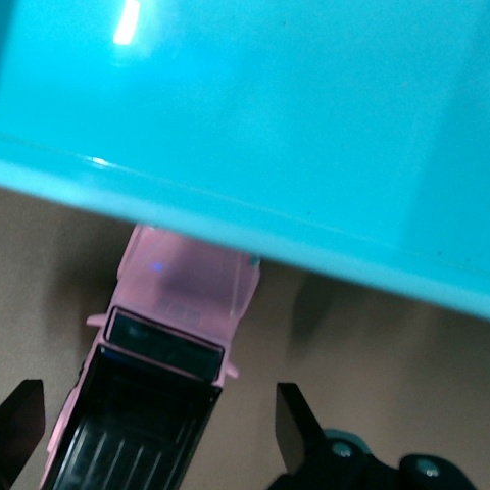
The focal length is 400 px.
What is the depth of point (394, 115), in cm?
16.8
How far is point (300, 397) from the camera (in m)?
0.13
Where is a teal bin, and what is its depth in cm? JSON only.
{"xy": [328, 137], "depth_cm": 16.8}
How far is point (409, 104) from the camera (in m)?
0.17
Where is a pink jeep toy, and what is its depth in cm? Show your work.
Pixel: (129, 429)
Opposite edges: (89, 353), (218, 394)
Span in the image = sqrt((218 - 89)^2 + (394 - 353)^2) = 135 px
Physical span: about 4.5 cm
Depth = focal length * physical span / span in the image = 400 * 4.5 / 135 = 13.3 cm
